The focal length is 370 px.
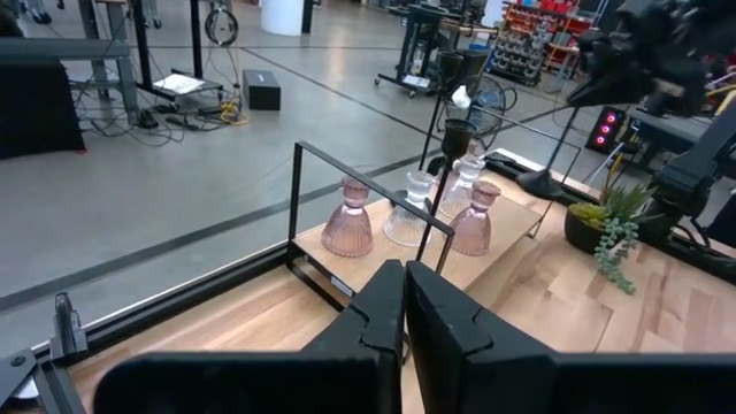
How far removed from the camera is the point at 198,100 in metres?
2.819

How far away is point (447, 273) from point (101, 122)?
2982 mm

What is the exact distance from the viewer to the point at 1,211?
175.9 cm

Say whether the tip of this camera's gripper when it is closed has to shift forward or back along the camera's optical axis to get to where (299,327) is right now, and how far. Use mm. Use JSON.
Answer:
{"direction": "forward", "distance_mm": 312}

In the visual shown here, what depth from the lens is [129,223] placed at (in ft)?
5.950

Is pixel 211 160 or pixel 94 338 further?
pixel 211 160

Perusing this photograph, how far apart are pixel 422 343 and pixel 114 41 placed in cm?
278.4

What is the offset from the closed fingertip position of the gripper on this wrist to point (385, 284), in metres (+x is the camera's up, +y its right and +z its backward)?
(0.002, -0.007, 0.023)

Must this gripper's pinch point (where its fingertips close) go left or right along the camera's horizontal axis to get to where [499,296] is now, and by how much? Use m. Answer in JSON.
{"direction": "right", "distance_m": 0.166}

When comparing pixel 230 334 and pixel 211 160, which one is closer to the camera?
pixel 230 334

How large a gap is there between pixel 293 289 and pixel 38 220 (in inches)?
77.02

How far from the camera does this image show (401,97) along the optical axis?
3.852 m

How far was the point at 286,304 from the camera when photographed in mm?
447

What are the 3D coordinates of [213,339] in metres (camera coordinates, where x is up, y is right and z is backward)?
(-0.137, -0.168, -0.394)

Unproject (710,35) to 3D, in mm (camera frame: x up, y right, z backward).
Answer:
(200, 385, -420)

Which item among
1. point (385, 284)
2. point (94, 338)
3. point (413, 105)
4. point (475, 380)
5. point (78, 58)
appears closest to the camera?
point (475, 380)

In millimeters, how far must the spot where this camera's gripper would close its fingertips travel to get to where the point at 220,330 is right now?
360

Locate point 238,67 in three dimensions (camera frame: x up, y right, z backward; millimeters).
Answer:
(1393, -1288, -3595)

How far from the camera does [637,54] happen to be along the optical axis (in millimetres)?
436

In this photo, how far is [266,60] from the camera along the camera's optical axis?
4.023m

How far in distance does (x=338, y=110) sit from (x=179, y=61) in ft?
4.840

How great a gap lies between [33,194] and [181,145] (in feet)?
2.743

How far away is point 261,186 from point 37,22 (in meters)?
2.584

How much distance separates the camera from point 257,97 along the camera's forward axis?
293.4 centimetres

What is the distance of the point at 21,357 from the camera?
1.090 ft

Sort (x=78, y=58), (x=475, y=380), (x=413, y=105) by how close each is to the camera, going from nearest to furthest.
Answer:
(x=475, y=380), (x=78, y=58), (x=413, y=105)

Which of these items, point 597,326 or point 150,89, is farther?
point 150,89
